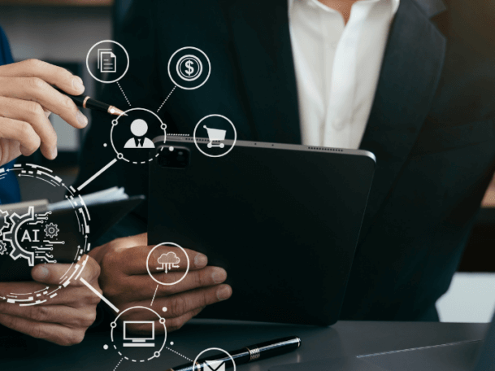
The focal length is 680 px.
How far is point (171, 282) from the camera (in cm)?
62.8
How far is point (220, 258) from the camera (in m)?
0.626
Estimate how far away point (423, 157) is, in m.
0.878
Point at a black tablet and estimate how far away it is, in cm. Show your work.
Location: (264, 220)
Edges: (149, 170), (352, 259)
Apparent span = √((352 − 149)² + (259 − 170)²) = 222 px
Actual span ≈ 19.8 cm
Depth = focal length × actual span ÷ apparent span = 680 × 19.8 ÷ 222 = 60.6 cm
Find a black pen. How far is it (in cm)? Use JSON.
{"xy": [75, 98], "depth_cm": 61.6}
